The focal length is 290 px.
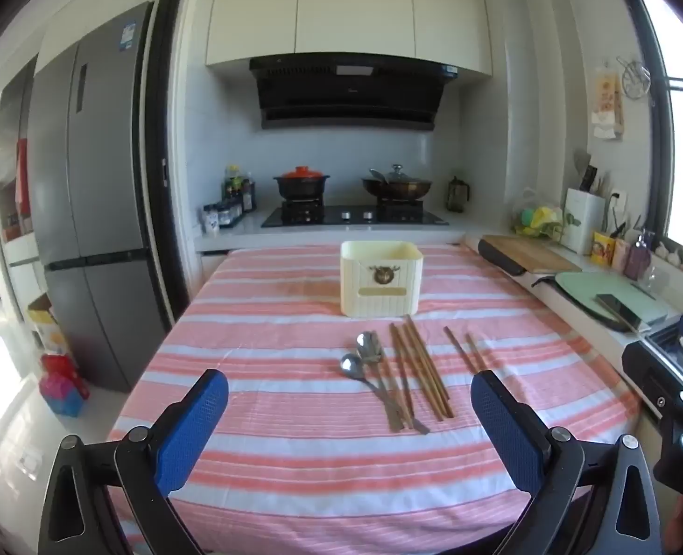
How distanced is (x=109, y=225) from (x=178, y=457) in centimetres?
119.8

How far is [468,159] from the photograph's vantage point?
1347 mm

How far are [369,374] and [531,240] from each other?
0.850 metres

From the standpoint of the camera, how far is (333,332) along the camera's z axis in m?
0.535

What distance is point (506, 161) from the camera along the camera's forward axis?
3.324 ft

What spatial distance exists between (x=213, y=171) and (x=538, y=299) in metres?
1.321

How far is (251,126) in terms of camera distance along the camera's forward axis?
4.365ft

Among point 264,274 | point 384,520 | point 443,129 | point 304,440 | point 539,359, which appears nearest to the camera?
point 384,520

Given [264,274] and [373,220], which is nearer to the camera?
[264,274]

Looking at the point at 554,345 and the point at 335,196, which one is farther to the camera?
the point at 335,196

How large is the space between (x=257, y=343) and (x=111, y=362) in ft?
4.069

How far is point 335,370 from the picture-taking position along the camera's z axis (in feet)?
1.432

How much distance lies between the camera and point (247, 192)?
4.471 feet

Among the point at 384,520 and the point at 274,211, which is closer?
the point at 384,520

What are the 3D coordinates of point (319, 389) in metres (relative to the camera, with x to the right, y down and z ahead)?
(-0.033, 0.162, 0.398)

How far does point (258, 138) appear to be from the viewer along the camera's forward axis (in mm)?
1359

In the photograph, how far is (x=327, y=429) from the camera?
0.327m

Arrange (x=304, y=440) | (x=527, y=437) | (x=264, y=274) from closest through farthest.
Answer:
(x=527, y=437) → (x=304, y=440) → (x=264, y=274)

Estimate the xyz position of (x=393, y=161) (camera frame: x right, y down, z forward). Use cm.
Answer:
(28.0, -63.3, 146.1)

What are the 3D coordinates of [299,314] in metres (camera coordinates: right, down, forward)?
(-0.086, 0.076, 0.590)

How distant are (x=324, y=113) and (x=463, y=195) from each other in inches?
32.71

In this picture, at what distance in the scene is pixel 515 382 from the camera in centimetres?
37.7

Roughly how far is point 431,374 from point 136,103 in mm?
1198
